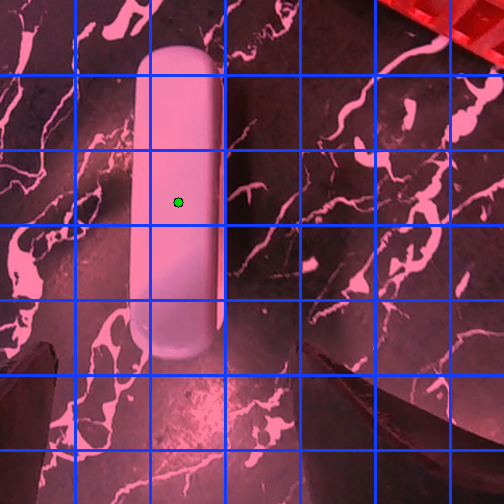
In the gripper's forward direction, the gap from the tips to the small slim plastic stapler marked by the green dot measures 5.5 cm.
